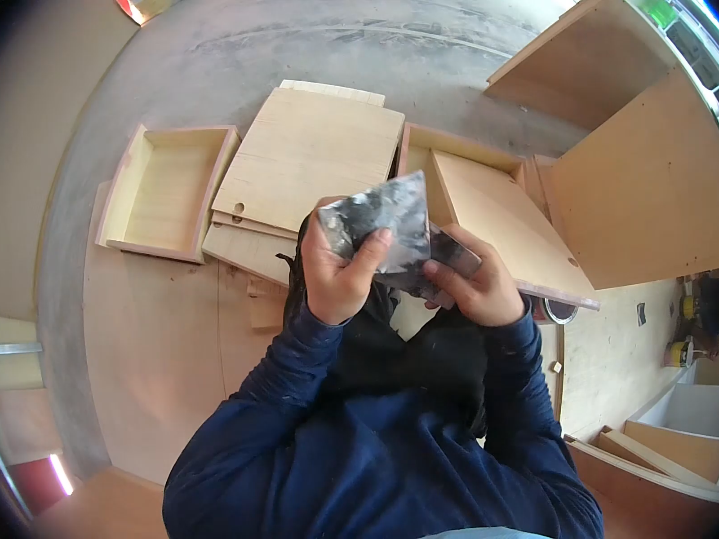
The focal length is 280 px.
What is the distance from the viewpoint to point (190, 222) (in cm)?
71.6

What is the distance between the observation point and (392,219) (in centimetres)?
25.7

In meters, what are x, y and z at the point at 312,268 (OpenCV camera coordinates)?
(-0.045, -0.001, 0.268)

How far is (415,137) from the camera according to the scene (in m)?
0.787

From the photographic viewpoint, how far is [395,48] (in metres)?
0.953

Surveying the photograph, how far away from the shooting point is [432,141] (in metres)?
0.796

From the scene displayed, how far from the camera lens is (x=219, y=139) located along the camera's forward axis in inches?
28.04

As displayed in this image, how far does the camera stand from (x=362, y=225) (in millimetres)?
258

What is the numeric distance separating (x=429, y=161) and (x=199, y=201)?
0.700m

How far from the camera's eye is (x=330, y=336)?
0.943 feet

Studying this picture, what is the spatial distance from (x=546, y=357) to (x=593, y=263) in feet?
1.307

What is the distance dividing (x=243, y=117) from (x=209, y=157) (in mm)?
325

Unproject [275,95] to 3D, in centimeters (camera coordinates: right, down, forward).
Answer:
(-28.8, -58.3, 76.8)

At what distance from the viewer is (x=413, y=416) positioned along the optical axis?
0.299 metres

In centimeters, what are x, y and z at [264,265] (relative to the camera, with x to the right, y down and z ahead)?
(-25.7, -1.2, 72.8)
